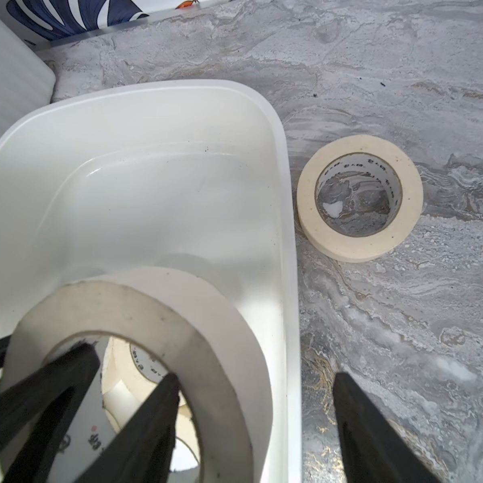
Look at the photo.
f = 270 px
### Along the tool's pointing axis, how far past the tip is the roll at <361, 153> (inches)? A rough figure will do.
around 9 inches

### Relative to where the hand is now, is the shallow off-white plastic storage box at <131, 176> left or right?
left

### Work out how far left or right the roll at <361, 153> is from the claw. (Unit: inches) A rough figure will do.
right: 4 inches

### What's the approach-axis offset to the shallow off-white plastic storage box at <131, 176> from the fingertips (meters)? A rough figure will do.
around 0.29 meters

